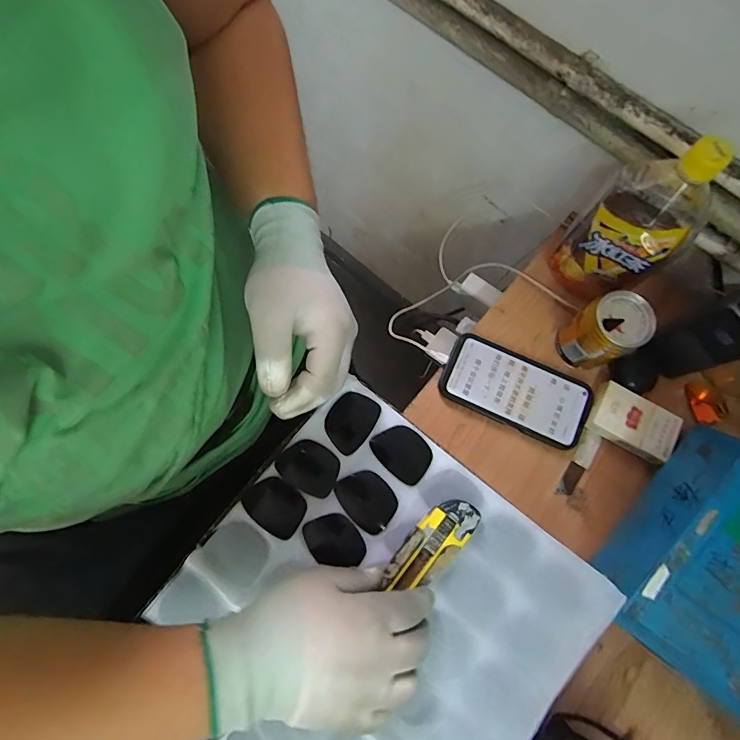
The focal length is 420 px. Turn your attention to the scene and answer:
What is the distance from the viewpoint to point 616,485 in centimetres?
47.7

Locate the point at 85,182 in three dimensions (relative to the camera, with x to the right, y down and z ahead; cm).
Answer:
(-13.9, -9.2, 20.8)

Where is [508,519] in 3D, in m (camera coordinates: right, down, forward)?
(0.123, 0.132, 0.377)

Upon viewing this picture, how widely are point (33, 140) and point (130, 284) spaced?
98 mm

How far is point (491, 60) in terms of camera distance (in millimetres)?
452

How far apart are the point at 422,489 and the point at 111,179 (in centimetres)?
32.0

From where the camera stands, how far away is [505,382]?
484 mm

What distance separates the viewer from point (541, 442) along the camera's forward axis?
47.8 cm

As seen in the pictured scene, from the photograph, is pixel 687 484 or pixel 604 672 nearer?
pixel 687 484

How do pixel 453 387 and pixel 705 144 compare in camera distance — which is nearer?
pixel 705 144

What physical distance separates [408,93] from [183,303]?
0.480 meters

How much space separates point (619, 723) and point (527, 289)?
0.463 metres

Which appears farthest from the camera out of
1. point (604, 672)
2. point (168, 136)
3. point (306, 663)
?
point (604, 672)

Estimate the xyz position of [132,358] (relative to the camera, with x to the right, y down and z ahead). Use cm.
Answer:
(-15.2, -0.8, 27.2)

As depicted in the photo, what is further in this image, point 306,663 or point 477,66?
point 477,66

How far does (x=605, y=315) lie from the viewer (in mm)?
425

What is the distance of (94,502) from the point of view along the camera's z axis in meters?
0.315

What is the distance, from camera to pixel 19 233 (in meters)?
0.199

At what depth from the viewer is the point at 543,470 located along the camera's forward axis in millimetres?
473

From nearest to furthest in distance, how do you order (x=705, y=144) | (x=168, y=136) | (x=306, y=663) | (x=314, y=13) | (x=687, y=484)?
(x=168, y=136), (x=306, y=663), (x=705, y=144), (x=687, y=484), (x=314, y=13)

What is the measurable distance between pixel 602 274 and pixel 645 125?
14.2 centimetres

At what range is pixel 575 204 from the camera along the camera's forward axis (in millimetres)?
542

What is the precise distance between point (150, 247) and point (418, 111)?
19.40 inches
